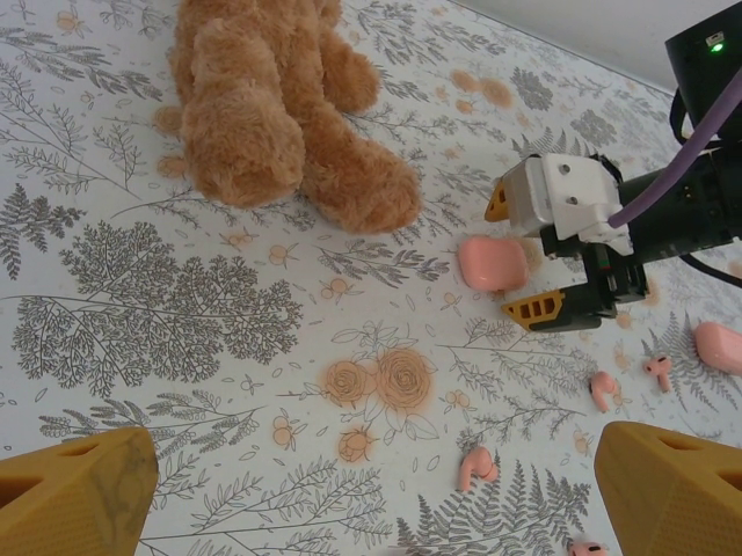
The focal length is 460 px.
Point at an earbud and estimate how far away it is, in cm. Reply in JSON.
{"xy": [478, 463], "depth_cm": 29.8}
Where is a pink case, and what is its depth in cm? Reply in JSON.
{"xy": [717, 342], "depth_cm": 42.8}
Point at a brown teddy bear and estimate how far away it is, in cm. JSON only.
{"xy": [267, 72], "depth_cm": 26.2}
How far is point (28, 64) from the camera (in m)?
0.303
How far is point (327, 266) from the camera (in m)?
0.326
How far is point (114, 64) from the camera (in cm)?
32.7
